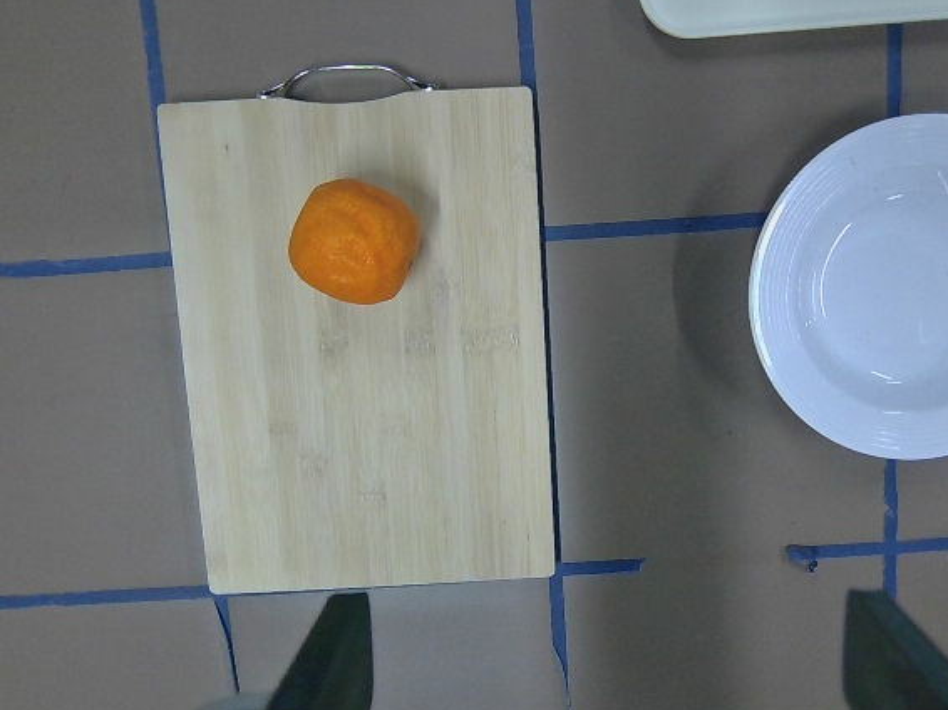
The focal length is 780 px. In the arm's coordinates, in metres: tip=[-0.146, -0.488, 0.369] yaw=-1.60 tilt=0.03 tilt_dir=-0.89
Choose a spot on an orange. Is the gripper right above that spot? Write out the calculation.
Orange: pixel (355, 238)
Where the gripper would land: (552, 364)
Gap right in the image ~ -0.112 m
Gap up in the image ~ 0.087 m
Image right, in the arm's axes = (cos(yaw), sin(yaw)) = (cos(-1.60), sin(-1.60)) = (-0.029, -1.000)
Image up, in the arm's axes = (-sin(yaw), cos(yaw)) = (1.000, -0.029)
Move = gap right * image right + gap up * image up = -0.112 * (-0.029, -1.000) + 0.087 * (1.000, -0.029) = (0.090, 0.109) m
Goal = tip + move = (-0.146, -0.488) + (0.090, 0.109) = (-0.056, -0.379) m
Distance to move = sqrt(0.090**2 + 0.109**2) = 0.141 m
Lined up (within 0.02 m)? 0.141 >= 0.02, so no
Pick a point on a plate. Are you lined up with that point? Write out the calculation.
Plate: pixel (910, 287)
Where the gripper would land: (552, 364)
Gap right in the image ~ 0.244 m
Gap up in the image ~ 0.048 m
Image right, in the arm's axes = (cos(yaw), sin(yaw)) = (cos(-1.60), sin(-1.60)) = (-0.029, -1.000)
Image up, in the arm's axes = (-sin(yaw), cos(yaw)) = (1.000, -0.029)
Move = gap right * image right + gap up * image up = 0.244 * (-0.029, -1.000) + 0.048 * (1.000, -0.029) = (0.041, -0.245) m
Goal = tip + move = (-0.146, -0.488) + (0.041, -0.245) = (-0.105, -0.733) m
Distance to move = sqrt(0.041**2 + (-0.245)**2) = 0.248 m
Lined up (within 0.02 m)? 0.248 >= 0.02, so no
